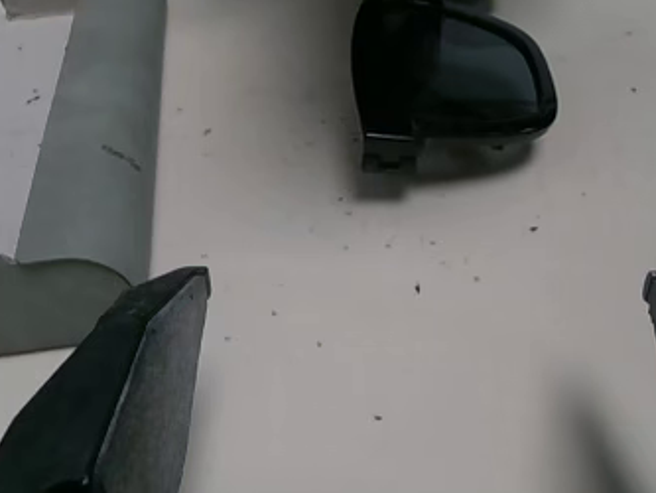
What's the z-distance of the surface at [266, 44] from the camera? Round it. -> 25 centimetres
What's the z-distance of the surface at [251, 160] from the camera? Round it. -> 20 centimetres
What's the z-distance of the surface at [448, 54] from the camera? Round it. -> 20 centimetres
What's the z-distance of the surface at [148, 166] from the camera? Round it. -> 18 centimetres
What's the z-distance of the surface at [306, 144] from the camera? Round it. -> 21 centimetres
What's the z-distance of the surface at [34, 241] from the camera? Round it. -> 15 centimetres
